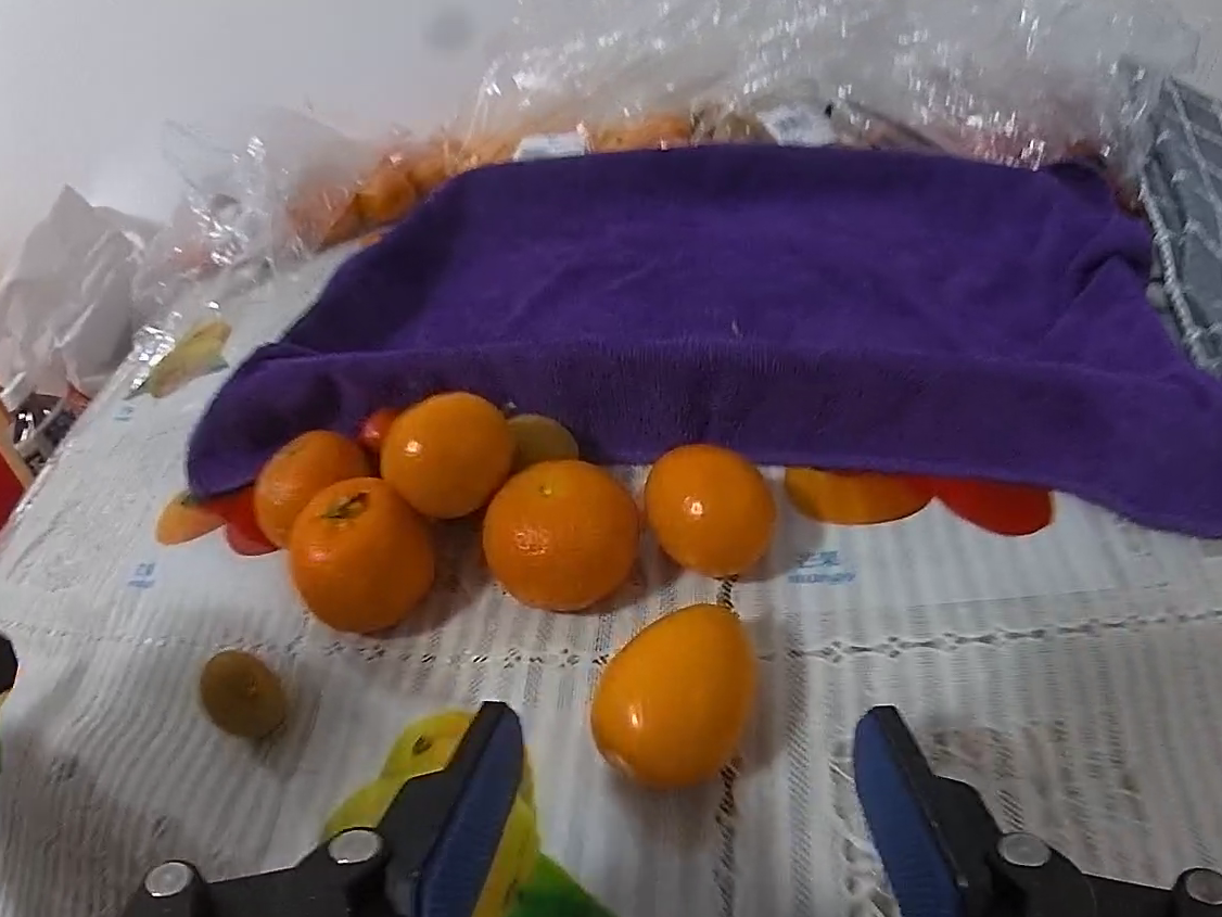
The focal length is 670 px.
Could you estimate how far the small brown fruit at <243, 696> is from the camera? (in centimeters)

~14.3cm

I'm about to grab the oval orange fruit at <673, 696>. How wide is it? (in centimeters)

~3.8cm

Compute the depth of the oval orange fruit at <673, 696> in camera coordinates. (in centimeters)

~12.7cm

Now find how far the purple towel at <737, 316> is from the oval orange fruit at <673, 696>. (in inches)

~6.6in

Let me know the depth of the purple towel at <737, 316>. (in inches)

~9.7in

